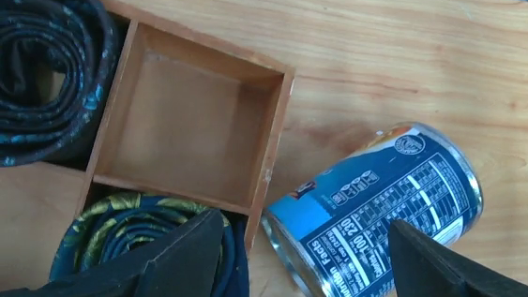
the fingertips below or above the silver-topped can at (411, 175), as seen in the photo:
below
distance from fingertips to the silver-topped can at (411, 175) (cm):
8.1
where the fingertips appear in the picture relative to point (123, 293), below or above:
above
